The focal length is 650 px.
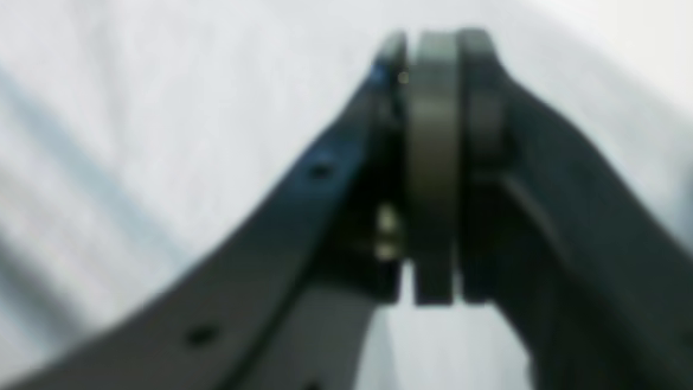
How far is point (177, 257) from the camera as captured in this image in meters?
0.224

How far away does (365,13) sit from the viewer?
21.1 centimetres

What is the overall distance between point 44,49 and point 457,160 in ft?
0.702

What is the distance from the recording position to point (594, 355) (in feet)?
0.217

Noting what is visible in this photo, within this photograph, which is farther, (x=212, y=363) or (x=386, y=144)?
(x=386, y=144)

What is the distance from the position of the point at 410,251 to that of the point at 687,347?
4.8 centimetres

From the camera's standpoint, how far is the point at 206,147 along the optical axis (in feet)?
0.745

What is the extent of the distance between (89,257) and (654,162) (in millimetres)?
184

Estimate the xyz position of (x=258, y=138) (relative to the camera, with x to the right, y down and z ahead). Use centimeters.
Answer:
(-2.8, -1.9, 22.0)

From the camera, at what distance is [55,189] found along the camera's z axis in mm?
246

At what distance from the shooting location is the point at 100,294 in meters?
0.232

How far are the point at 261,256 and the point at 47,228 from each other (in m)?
0.194

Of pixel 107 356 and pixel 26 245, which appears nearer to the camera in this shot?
pixel 107 356

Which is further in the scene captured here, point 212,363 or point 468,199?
point 468,199

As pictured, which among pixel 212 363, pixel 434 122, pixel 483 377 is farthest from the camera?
pixel 483 377

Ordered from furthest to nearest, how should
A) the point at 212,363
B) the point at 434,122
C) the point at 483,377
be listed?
1. the point at 483,377
2. the point at 434,122
3. the point at 212,363

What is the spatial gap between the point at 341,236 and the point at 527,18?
0.448ft

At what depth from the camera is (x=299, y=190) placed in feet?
0.275

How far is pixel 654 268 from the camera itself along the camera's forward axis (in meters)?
0.064

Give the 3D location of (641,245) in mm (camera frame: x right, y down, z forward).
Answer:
(32, 6, 68)

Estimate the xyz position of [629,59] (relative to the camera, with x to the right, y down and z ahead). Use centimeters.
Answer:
(8.4, -4.0, 17.9)

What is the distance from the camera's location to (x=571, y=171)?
0.266 feet

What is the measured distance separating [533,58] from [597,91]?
0.022m
